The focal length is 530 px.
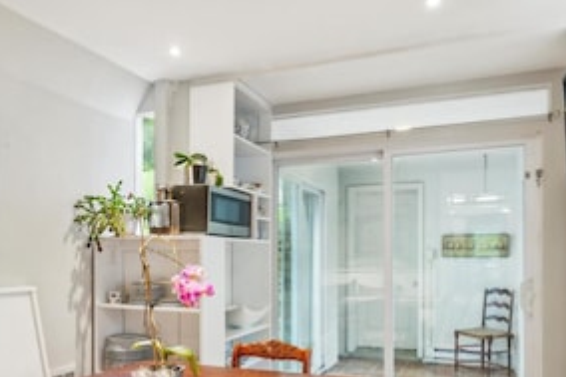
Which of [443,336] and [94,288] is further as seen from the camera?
[443,336]

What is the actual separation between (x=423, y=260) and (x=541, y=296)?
826 millimetres

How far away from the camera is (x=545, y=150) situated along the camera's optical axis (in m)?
3.66

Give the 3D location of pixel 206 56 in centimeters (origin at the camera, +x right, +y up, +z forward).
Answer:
(-51, 82, 355)

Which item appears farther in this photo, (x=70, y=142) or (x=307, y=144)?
(x=307, y=144)

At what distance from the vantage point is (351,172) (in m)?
4.30

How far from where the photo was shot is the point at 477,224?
3.89 meters

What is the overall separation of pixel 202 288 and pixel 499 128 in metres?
2.70

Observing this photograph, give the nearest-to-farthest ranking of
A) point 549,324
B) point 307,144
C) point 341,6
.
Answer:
point 341,6, point 549,324, point 307,144

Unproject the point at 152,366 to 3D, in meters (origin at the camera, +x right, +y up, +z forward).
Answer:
(-0.49, -0.66, 1.84)

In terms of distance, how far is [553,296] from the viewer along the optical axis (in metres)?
3.47

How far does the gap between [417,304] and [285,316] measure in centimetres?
106

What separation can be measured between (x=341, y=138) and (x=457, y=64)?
949 millimetres

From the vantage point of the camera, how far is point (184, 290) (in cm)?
184

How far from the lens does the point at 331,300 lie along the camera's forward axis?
14.3ft

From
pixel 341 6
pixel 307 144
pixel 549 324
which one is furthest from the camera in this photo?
pixel 307 144

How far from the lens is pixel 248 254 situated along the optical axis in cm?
416

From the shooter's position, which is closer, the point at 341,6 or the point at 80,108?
the point at 341,6

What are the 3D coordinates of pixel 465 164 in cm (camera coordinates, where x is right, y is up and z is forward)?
(130, 14, 396)

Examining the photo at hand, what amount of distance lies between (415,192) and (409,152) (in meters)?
0.30

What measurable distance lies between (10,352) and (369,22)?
2658 mm

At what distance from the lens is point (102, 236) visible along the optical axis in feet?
11.4

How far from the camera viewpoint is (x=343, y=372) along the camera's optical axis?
4.42 m
